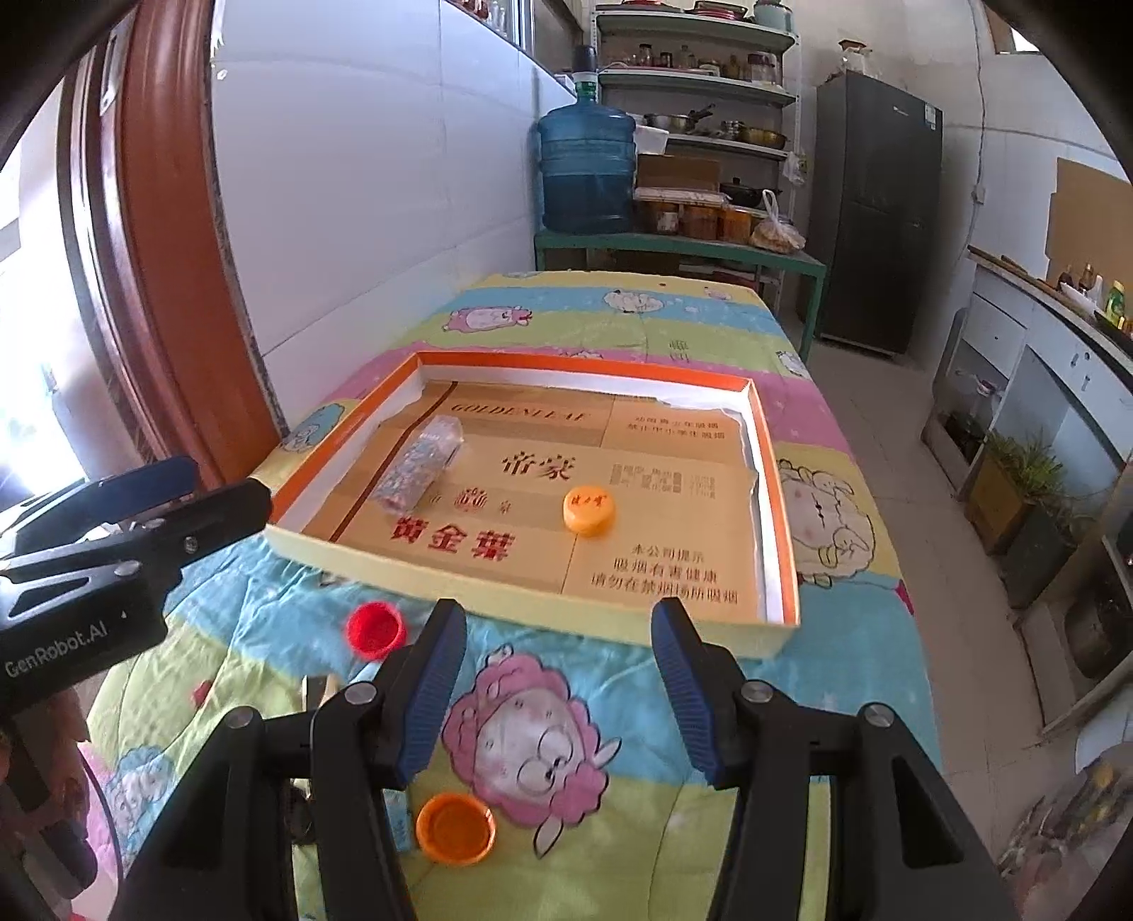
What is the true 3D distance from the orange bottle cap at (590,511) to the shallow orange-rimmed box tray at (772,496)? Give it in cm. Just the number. 10.9
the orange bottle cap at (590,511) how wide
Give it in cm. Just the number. 3.0
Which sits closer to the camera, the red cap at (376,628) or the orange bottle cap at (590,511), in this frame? red cap
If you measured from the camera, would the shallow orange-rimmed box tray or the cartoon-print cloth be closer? shallow orange-rimmed box tray
